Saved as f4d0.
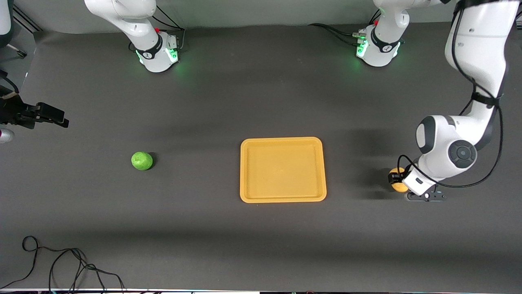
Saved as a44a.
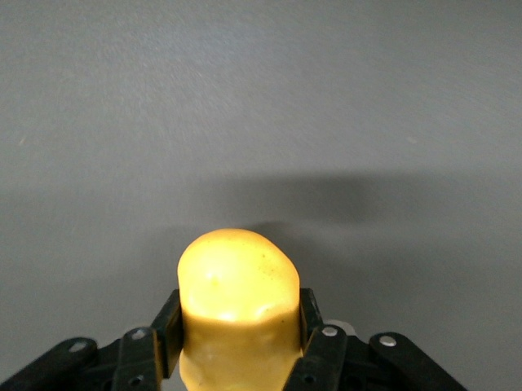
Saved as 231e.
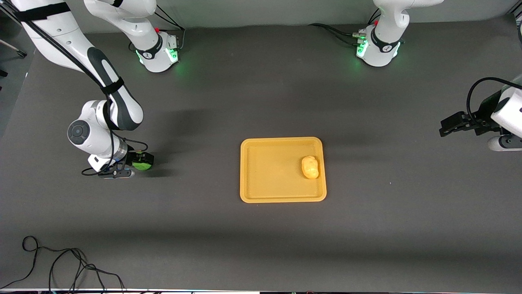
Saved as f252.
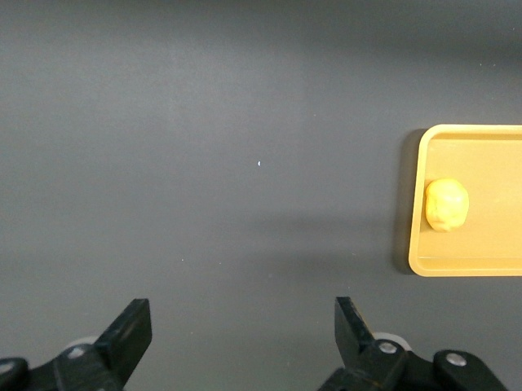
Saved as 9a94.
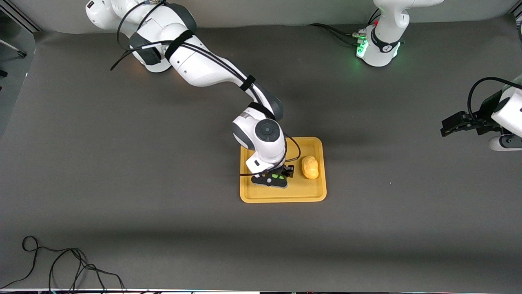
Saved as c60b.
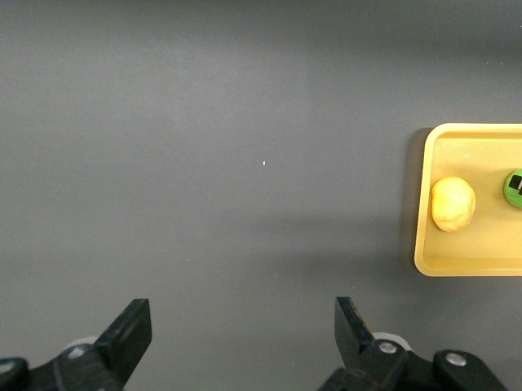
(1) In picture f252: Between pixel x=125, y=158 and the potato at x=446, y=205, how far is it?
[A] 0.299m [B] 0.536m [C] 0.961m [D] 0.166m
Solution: [B]
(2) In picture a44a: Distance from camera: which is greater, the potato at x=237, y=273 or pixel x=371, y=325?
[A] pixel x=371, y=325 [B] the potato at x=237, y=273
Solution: [A]
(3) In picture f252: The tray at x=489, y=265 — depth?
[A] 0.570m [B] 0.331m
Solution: [A]
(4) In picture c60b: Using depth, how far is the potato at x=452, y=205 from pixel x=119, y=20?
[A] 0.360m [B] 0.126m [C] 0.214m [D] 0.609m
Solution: [D]
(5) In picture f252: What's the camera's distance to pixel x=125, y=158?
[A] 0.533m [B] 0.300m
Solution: [A]
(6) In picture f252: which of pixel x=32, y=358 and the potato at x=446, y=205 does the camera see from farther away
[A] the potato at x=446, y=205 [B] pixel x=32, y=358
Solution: [B]
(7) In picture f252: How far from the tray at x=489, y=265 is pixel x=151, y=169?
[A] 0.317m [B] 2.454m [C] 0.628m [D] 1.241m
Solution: [C]
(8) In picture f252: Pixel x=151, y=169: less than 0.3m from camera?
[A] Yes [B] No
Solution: [B]
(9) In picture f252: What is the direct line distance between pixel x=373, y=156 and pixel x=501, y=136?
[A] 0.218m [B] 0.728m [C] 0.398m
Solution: [A]
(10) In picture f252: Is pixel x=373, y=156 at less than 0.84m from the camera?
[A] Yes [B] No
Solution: [A]
